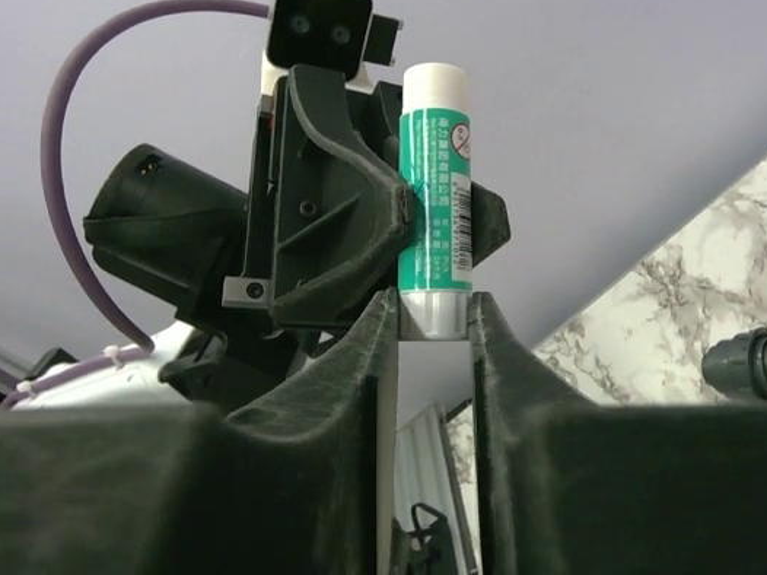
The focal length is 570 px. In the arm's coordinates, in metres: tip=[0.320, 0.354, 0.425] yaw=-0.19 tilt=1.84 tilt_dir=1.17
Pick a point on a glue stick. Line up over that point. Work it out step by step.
Glue stick: at (436, 264)
Spot straight below the gripper: (442, 303)
Gap right in the picture ≈ 0.008 m
Gap up in the picture ≈ -0.003 m
Picture right, in the arm's axes = (cos(yaw), sin(yaw)) = (cos(-0.19), sin(-0.19)) = (0.982, -0.189)
Picture up, in the arm's axes = (-sin(yaw), cos(yaw)) = (0.189, 0.982)
Move = gap right · picture right + gap up · picture up = 0.008 · (0.982, -0.189) + (-0.003) · (0.189, 0.982) = (0.007, -0.004) m
Goal = tip + move = (0.320, 0.354) + (0.007, -0.004) = (0.327, 0.350) m
Distance to move = √(0.007² + (-0.004)²) = 0.008 m
Lined up already (within 0.02 m)? 0.008 < 0.02, so yes
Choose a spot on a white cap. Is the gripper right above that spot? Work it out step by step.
White cap: at (433, 85)
Spot straight below the gripper: (442, 303)
Gap right in the picture ≈ 0.029 m
Gap up in the picture ≈ 0.029 m
Picture right, in the arm's axes = (cos(yaw), sin(yaw)) = (cos(-0.19), sin(-0.19)) = (0.982, -0.189)
Picture up, in the arm's axes = (-sin(yaw), cos(yaw)) = (0.189, 0.982)
Move = gap right · picture right + gap up · picture up = 0.029 · (0.982, -0.189) + 0.029 · (0.189, 0.982) = (0.034, 0.023) m
Goal = tip + move = (0.320, 0.354) + (0.034, 0.023) = (0.354, 0.377) m
Distance to move = √(0.034² + 0.023²) = 0.041 m
Lined up (within 0.02 m)? 0.041 ≥ 0.02, so no
